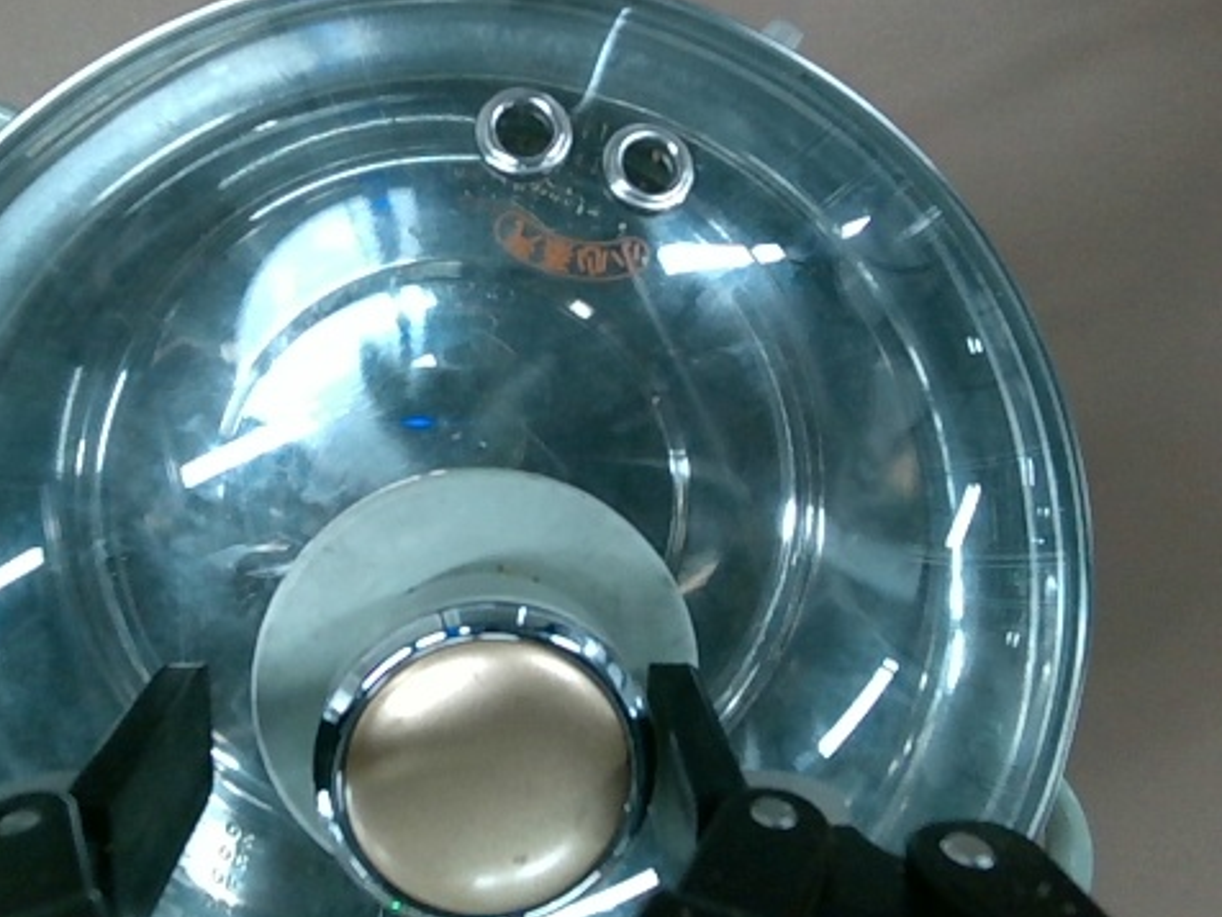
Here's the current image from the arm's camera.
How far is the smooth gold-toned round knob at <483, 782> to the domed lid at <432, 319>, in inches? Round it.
It's about 4 in.
